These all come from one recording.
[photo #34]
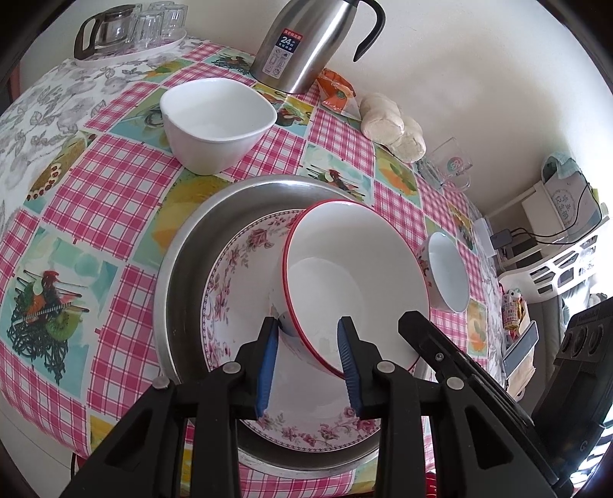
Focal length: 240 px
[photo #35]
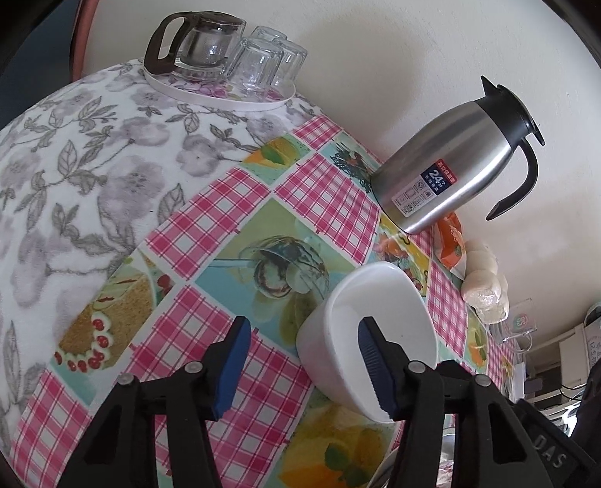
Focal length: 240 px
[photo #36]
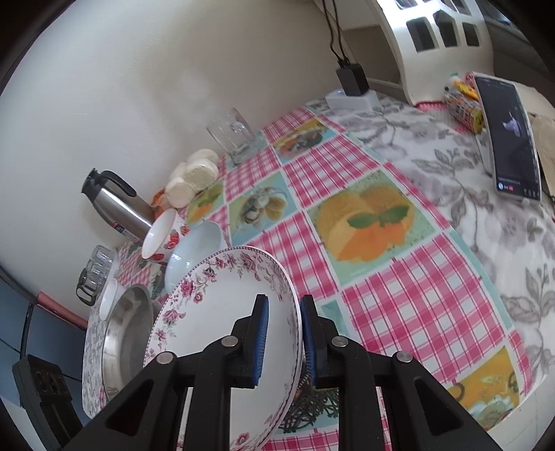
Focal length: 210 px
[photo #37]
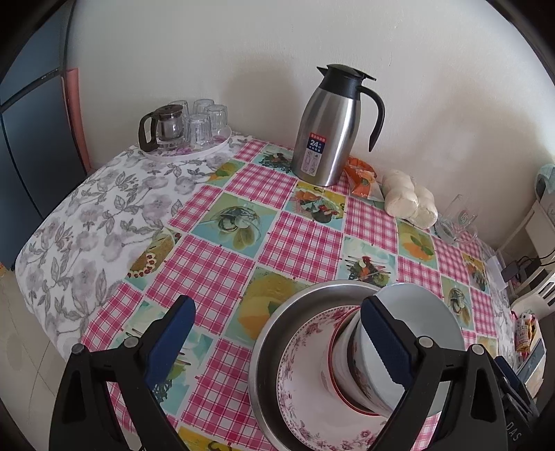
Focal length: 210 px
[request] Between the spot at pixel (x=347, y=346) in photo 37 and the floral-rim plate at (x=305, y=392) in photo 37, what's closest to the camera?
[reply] The spot at pixel (x=347, y=346) in photo 37 is in front.
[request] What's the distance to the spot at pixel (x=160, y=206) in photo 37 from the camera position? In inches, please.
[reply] 14.0 in, roughly.
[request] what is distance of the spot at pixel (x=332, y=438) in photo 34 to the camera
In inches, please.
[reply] It's about 5.0 in away.
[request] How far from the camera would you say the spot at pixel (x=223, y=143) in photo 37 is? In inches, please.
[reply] Its depth is about 20.0 in.
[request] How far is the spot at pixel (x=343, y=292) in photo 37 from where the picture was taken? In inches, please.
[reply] Its depth is about 9.8 in.
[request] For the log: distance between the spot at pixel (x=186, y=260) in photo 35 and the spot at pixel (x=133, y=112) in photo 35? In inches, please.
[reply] ~8.2 in
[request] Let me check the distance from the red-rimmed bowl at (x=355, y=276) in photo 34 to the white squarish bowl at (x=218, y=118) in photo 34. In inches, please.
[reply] Around 9.5 in.
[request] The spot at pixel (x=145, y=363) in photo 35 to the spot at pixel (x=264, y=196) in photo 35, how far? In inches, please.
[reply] Roughly 7.0 in in a straight line.
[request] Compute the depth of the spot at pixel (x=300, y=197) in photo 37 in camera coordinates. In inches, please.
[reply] The depth is 16.8 in.
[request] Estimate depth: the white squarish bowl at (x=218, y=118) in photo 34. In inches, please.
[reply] 9.1 in, roughly.
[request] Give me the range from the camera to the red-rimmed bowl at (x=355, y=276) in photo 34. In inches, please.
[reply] I'd estimate 7.0 in.
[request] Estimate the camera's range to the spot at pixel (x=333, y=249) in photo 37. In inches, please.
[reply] About 14.0 in.
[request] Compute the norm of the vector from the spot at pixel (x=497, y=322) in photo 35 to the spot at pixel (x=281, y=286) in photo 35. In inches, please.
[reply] Looks like 17.9 in.
